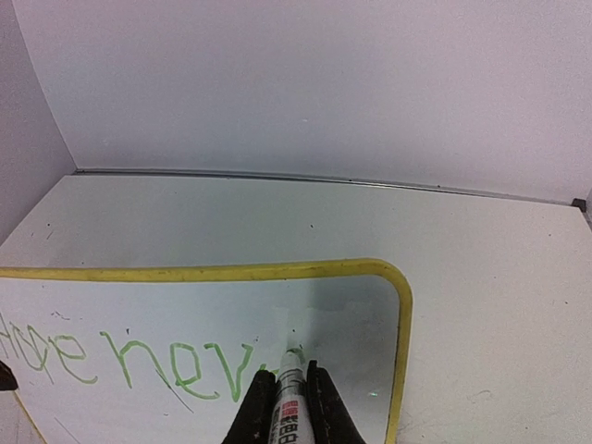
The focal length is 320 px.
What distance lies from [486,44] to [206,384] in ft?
1.611

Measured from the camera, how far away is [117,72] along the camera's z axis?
1.637ft

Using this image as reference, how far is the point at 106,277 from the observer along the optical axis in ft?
0.450

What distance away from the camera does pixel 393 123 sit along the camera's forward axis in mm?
458

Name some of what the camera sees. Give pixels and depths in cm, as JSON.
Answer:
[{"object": "board", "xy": [351, 315], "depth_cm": 13.3}, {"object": "marker", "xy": [289, 393], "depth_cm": 7.6}]

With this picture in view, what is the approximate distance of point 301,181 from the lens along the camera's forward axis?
53.0cm

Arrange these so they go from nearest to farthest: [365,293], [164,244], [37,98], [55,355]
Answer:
1. [365,293]
2. [55,355]
3. [164,244]
4. [37,98]

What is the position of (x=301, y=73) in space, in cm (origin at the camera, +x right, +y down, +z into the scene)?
(1.7, -22.4, 44.1)

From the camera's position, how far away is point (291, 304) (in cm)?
13.4

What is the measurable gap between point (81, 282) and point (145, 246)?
12.83 inches

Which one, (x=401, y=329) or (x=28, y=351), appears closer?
(x=401, y=329)

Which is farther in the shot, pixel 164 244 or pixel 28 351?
pixel 164 244

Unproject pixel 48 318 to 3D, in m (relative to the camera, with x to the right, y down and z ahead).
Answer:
(-0.146, 0.058, 0.150)

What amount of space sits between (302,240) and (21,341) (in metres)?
0.341

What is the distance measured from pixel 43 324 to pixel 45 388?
0.072 metres

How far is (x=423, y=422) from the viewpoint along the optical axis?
0.236 m

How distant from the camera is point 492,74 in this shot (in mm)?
359

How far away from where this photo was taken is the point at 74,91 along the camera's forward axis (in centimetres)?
54.7
